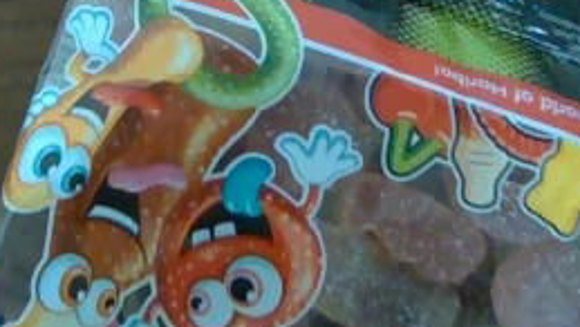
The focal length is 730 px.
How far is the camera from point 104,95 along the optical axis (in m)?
0.11

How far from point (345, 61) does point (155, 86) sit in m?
0.03

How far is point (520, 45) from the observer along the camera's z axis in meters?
0.12

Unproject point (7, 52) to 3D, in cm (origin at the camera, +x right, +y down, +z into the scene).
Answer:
(-5.1, -2.0, 12.6)

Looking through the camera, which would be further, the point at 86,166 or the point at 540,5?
the point at 540,5

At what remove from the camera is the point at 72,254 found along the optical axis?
10.5 cm

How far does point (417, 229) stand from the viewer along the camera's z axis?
0.374 feet

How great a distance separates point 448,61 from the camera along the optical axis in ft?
0.38

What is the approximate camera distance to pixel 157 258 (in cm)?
10.7

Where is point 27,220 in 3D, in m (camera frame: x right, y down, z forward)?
(-0.039, 0.009, 0.104)

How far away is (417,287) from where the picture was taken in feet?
0.38

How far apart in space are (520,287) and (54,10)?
0.09m

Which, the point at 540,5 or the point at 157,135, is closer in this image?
the point at 157,135

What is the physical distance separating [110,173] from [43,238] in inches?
0.54

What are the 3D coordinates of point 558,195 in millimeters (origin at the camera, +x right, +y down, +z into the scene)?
(40, 5, 117)

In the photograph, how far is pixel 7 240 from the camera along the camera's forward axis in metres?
0.10

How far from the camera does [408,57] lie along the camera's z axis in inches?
4.53

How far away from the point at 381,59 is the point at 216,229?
0.119 ft

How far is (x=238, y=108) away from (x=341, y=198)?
0.067ft
